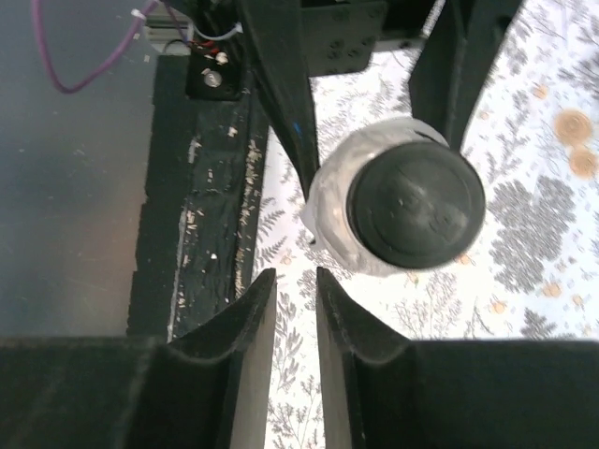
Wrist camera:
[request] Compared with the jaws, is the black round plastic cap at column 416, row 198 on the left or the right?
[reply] right
